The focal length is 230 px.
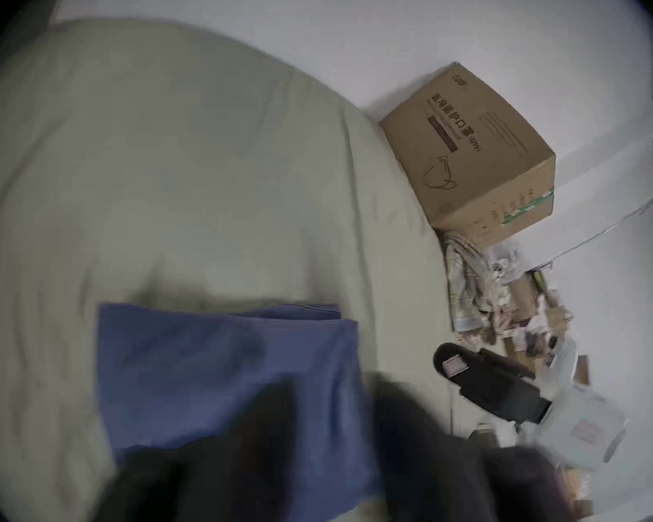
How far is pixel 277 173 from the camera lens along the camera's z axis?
1.311ft

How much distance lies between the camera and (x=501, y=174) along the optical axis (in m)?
0.645

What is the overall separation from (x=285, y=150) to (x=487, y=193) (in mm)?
707

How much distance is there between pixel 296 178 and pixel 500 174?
0.735m

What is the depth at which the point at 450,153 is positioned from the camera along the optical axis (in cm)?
78.6

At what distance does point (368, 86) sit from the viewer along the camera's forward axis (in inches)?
32.93

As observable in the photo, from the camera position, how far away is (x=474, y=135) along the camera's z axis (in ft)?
2.311

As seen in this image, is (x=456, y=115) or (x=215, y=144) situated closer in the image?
(x=215, y=144)

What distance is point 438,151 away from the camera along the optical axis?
32.54 inches

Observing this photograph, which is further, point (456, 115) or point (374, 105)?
point (374, 105)

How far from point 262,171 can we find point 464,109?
0.893 metres

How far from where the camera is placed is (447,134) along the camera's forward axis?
78.9 cm

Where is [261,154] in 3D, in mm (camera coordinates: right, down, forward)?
(-121, -198, 393)

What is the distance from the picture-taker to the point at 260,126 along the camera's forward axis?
429 mm

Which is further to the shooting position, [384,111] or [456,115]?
[384,111]

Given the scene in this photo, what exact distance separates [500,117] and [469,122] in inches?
5.29

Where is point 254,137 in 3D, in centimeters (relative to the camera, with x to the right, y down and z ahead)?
(-14.2, -24.6, 40.4)

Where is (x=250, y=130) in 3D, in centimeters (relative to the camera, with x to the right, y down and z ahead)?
(-15.2, -26.5, 40.5)

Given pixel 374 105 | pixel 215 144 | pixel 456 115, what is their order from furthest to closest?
pixel 374 105 → pixel 456 115 → pixel 215 144

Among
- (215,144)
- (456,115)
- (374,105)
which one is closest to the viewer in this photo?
(215,144)

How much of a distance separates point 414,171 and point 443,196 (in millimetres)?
179

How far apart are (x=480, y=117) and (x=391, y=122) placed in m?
0.441

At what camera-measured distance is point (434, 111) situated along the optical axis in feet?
2.678
